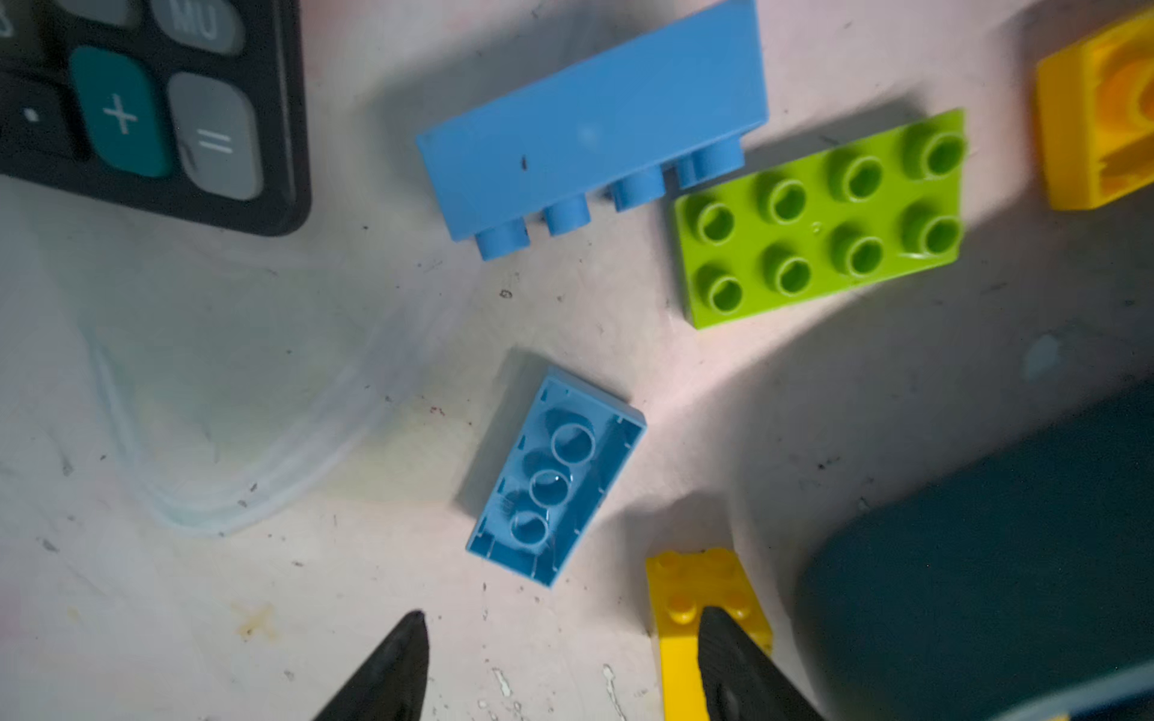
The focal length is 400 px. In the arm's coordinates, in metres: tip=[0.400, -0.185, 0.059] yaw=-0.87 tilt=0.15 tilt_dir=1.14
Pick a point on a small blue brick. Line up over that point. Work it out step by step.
Small blue brick: at (555, 478)
Spot straight below the gripper: (566, 518)
Gap right in the picture ≈ -0.004 m
Gap up in the picture ≈ 0.012 m
Picture right, in the arm's axes = (cos(yaw), sin(yaw)) = (cos(-0.87), sin(-0.87)) = (0.645, -0.764)
Picture up, in the arm's axes = (-sin(yaw), cos(yaw)) = (0.764, 0.645)
Move = gap right × picture right + gap up × picture up = -0.004 × (0.645, -0.764) + 0.012 × (0.764, 0.645) = (0.007, 0.011) m
New position = tip + move = (0.400, -0.185) + (0.007, 0.011) = (0.407, -0.174) m
Distance to move = √(0.007² + 0.011²) = 0.013 m
Already lined up (within 0.02 m)? 0.013 < 0.02, so yes
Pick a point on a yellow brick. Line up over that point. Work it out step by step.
Yellow brick: at (686, 593)
Spot straight below the gripper: (566, 518)
Gap right in the picture ≈ 0.038 m
Gap up in the picture ≈ -0.018 m
Picture right, in the arm's axes = (cos(yaw), sin(yaw)) = (cos(-0.87), sin(-0.87)) = (0.645, -0.764)
Picture up, in the arm's axes = (-sin(yaw), cos(yaw)) = (0.764, 0.645)
Move = gap right × picture right + gap up × picture up = 0.038 × (0.645, -0.764) + (-0.018) × (0.764, 0.645) = (0.011, -0.041) m
New position = tip + move = (0.400, -0.185) + (0.011, -0.041) = (0.411, -0.226) m
Distance to move = √(0.011² + (-0.041)²) = 0.042 m
Already lined up (within 0.02 m)? 0.042 ≥ 0.02, so no
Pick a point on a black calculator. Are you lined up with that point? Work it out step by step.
Black calculator: at (155, 111)
Spot straight below the gripper: (566, 518)
Gap right in the picture ≈ -0.088 m
Gap up in the picture ≈ 0.105 m
Picture right, in the arm's axes = (cos(yaw), sin(yaw)) = (cos(-0.87), sin(-0.87)) = (0.645, -0.764)
Picture up, in the arm's axes = (-sin(yaw), cos(yaw)) = (0.764, 0.645)
Move = gap right × picture right + gap up × picture up = -0.088 × (0.645, -0.764) + 0.105 × (0.764, 0.645) = (0.023, 0.135) m
New position = tip + move = (0.400, -0.185) + (0.023, 0.135) = (0.423, -0.050) m
Distance to move = √(0.023² + 0.135²) = 0.137 m
Lined up (within 0.02 m)? 0.137 ≥ 0.02, so no
